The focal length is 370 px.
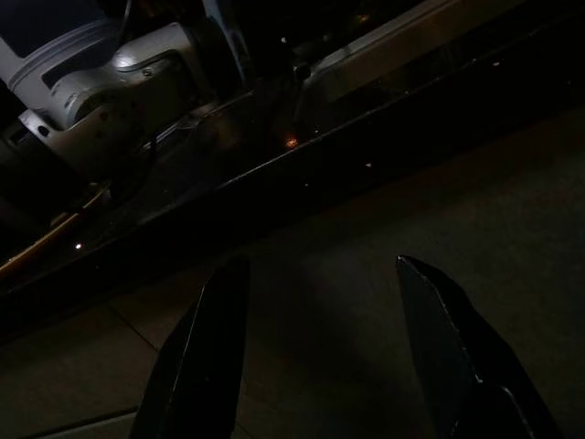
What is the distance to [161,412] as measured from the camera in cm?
6.1

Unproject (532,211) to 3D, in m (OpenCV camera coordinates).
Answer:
(0.199, 0.004, 0.304)

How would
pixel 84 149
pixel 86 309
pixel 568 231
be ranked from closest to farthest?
pixel 84 149, pixel 568 231, pixel 86 309

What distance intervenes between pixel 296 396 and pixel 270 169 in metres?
0.332

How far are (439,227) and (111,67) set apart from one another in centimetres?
27.7

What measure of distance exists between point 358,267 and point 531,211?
151mm

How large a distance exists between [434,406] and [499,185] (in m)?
0.257

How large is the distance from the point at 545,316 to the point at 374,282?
17.9 centimetres

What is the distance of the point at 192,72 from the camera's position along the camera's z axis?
0.263 metres

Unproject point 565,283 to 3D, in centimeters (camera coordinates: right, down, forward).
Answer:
(25.6, 7.1, 34.3)

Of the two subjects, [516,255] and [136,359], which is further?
[136,359]

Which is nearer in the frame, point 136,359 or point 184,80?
point 184,80

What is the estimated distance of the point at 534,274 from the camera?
34.0cm

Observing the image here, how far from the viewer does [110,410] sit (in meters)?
0.547

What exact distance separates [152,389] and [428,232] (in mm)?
292

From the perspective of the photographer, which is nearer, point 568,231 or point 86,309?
point 568,231

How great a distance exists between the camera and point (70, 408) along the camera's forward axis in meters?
0.558

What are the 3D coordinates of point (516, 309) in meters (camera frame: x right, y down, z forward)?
(0.224, 0.101, 0.364)

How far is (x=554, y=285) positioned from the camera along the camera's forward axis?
345 millimetres

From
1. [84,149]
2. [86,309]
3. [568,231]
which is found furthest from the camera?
[86,309]

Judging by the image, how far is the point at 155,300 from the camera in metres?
0.402

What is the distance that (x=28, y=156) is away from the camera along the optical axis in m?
0.219

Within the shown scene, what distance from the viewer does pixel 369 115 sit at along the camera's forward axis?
0.849 ft
